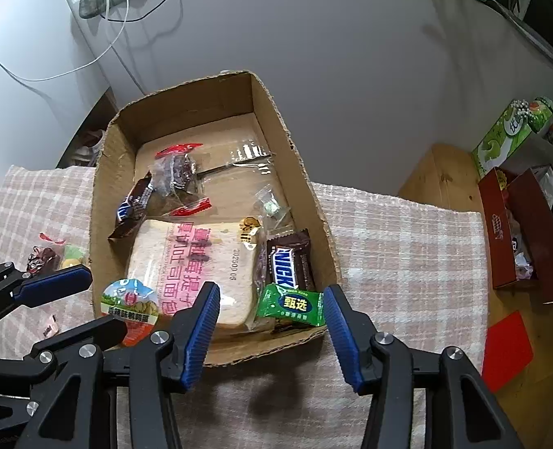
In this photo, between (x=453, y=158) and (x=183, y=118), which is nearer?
(x=183, y=118)

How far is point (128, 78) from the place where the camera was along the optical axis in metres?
0.537

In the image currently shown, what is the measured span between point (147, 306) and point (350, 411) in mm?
181

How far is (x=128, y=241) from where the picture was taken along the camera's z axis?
0.207 m

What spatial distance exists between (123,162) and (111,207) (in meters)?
0.064

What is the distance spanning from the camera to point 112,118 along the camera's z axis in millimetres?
660

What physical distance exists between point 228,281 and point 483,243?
26.9 cm

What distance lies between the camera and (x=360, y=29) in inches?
14.36

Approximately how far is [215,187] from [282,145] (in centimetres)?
8.0

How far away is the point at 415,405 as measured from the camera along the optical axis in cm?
15.9

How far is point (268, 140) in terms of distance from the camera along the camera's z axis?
25.0 centimetres

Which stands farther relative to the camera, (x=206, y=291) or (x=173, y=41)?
(x=173, y=41)

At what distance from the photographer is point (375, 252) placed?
0.715ft

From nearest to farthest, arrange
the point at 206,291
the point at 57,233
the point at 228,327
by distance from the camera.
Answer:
the point at 206,291 → the point at 228,327 → the point at 57,233

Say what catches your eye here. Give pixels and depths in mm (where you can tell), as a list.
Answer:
- green carton (509,135)
- red box (530,241)
- wooden table (444,180): 542 mm
- green packet (292,304): 160 mm

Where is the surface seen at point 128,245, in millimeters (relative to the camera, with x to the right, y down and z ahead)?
(-137, 19, 205)

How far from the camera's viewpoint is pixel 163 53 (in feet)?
1.535

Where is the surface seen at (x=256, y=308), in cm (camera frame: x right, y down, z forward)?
(-1.4, 5.7, 16.4)
